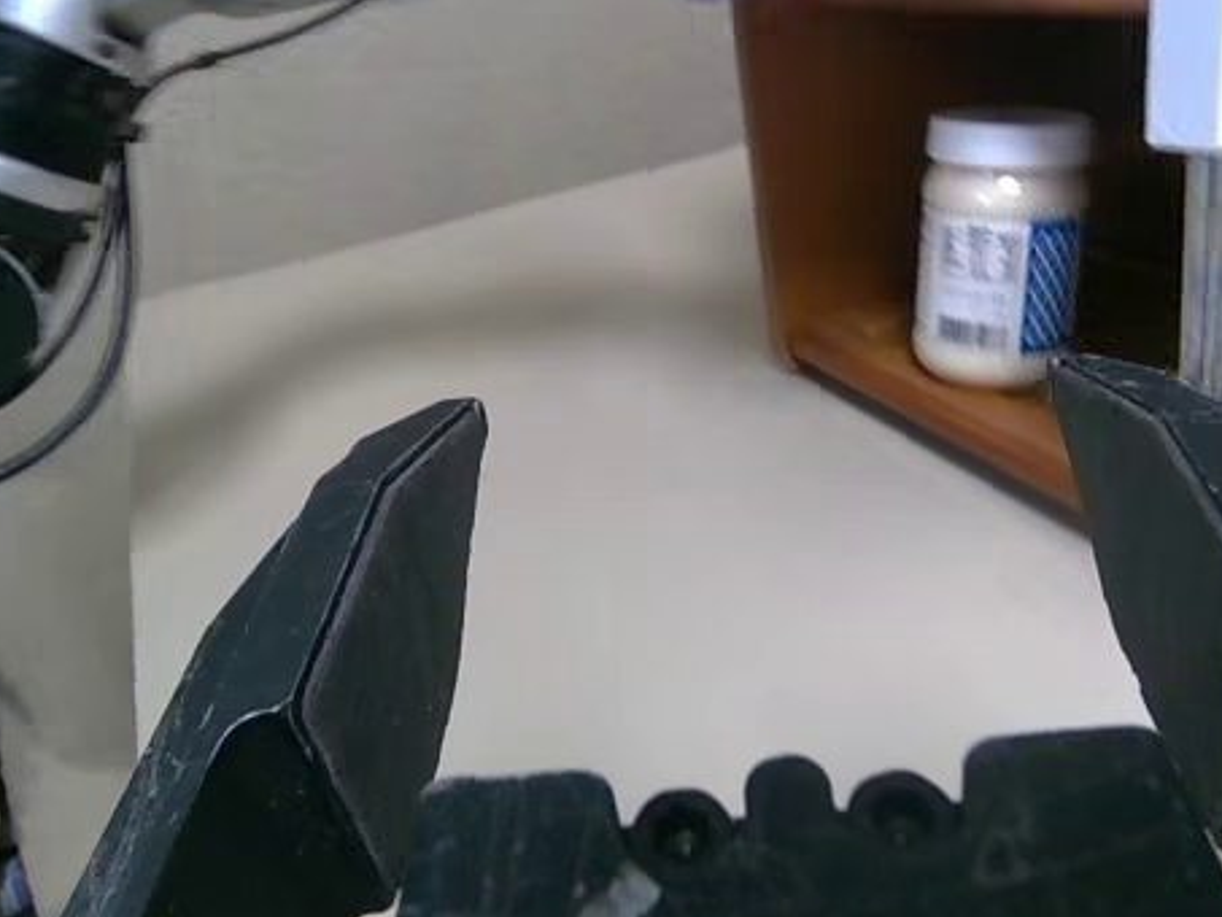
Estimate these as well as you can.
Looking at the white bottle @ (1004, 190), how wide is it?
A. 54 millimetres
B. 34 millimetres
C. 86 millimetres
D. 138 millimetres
A. 54 millimetres
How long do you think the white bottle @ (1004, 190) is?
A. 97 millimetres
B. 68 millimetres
A. 97 millimetres
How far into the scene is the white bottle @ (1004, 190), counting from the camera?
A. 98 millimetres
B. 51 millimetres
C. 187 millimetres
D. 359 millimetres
D. 359 millimetres
